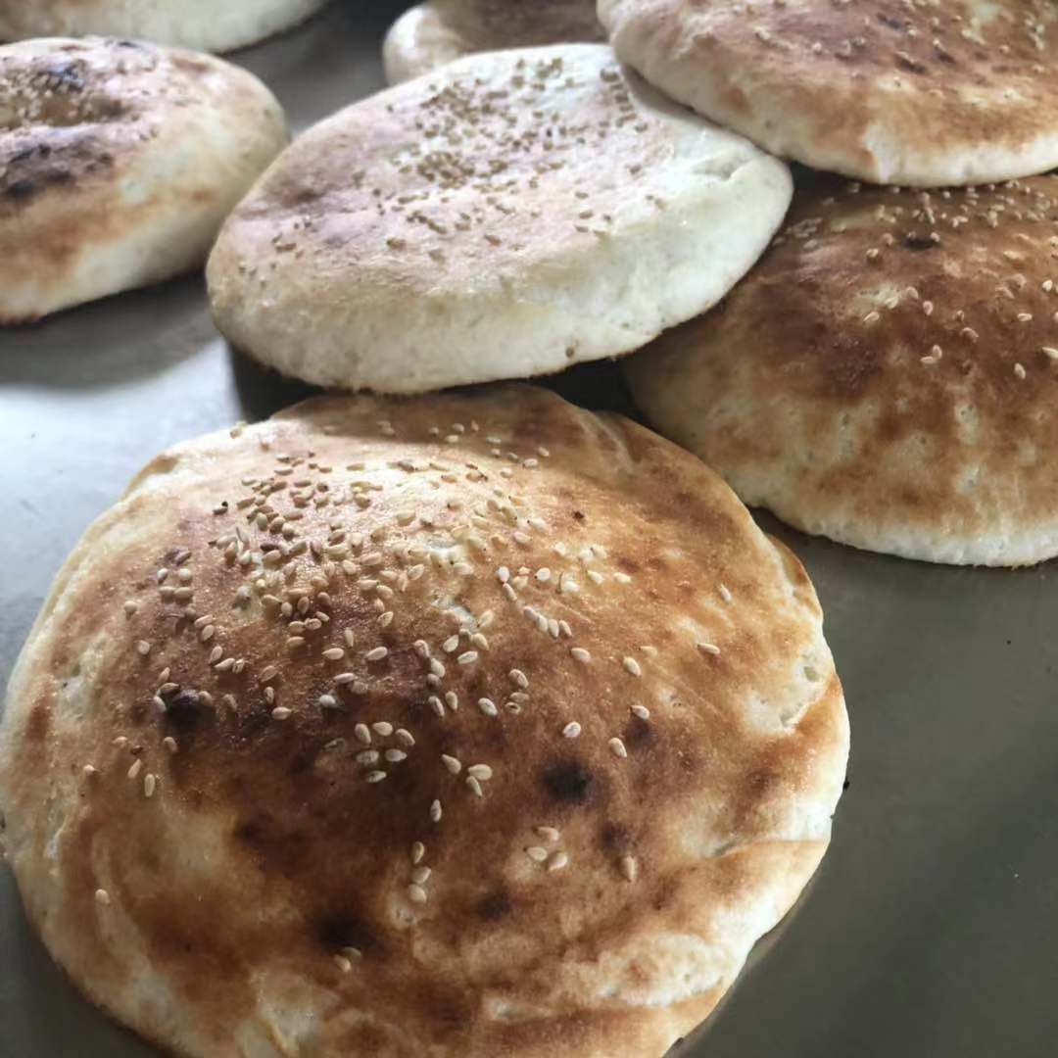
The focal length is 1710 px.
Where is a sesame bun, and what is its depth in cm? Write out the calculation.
Pixel: (491, 226)
Endpoints: (212, 281), (783, 168)
Apparent size = √((783 - 212)² + (281 - 168)²) = 582 px
Physical size ≈ 14.0 cm
Distance from the camera = focal length × physical size / apparent size = 1710 × 14.0 / 582 = 41.1 cm
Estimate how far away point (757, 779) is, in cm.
34.3
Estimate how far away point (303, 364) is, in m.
0.408
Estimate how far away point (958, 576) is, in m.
0.401
